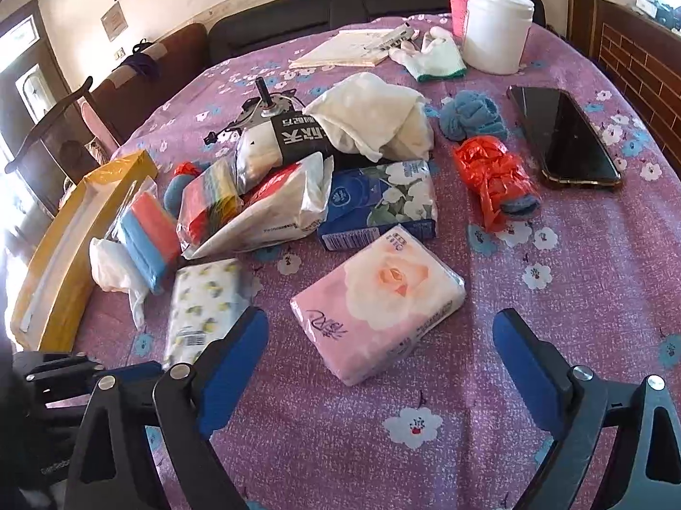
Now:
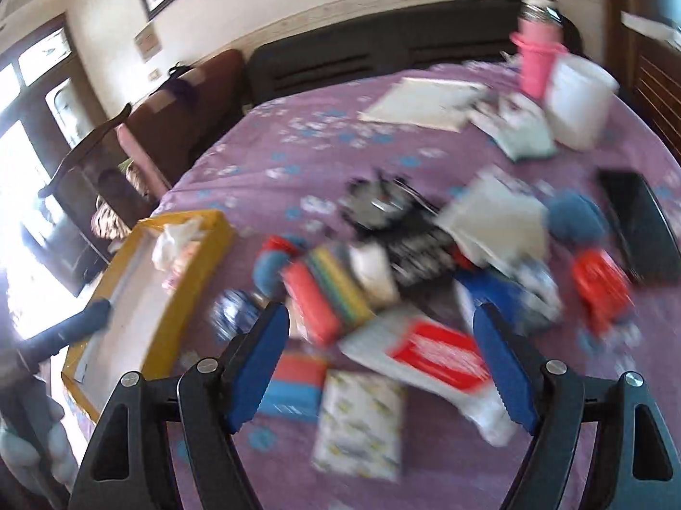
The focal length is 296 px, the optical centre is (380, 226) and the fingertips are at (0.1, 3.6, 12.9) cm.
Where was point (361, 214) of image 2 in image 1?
[245, 122]
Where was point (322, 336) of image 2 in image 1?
[191, 227]
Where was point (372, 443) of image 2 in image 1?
[205, 324]
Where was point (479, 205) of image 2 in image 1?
[348, 93]
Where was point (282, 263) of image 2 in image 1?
[186, 183]
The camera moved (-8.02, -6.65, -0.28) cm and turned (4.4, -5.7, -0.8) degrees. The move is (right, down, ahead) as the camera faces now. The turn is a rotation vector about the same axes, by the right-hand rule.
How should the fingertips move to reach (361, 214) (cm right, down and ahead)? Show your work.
In image 1: (245, 122)
Lens distortion: too large to triangulate
Depth ≈ 25.7 cm
Right of the camera = (x - centre x) · depth / focal length = (361 - 380) · 25.7 / 296 = -1.6 cm
Down from the camera = (y - centre y) · depth / focal length = (214 - 226) · 25.7 / 296 = -1.0 cm
From the fingertips = (right, down, depth) - fingertips = (-1.6, -1.0, 25.7) - (0.1, 3.6, 12.9) = (-1.7, -4.6, 12.8) cm
Between the fingers? no
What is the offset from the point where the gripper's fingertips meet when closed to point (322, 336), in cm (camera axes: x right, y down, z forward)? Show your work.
In image 1: (191, 227)
Lens distortion: too large to triangulate
Depth ≈ 20.3 cm
Right of the camera ≈ -4.2 cm
Down from the camera ≈ 8.0 cm
From the fingertips = (right, down, depth) - fingertips = (-4.2, 8.0, 20.3) - (0.1, 3.6, 12.9) = (-4.3, 4.4, 7.4) cm
Between the fingers? no
